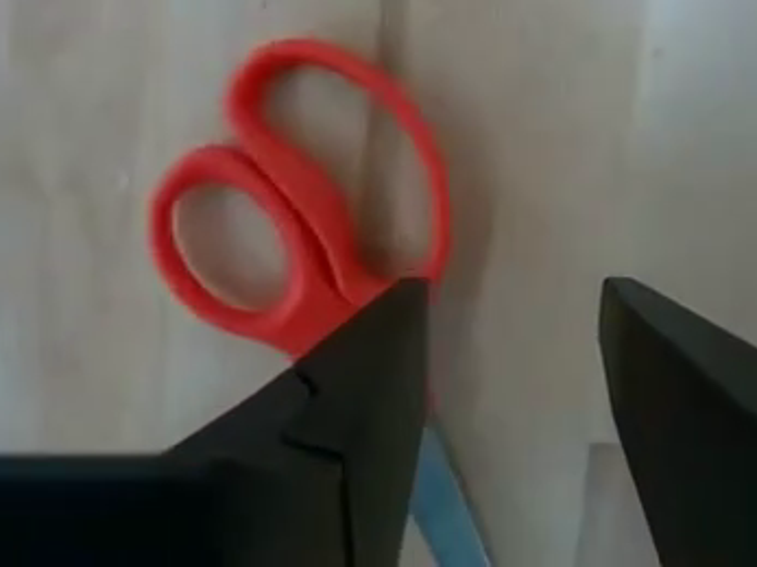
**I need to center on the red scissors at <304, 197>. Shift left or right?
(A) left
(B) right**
(A)

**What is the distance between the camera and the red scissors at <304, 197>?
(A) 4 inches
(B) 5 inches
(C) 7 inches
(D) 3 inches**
(B)

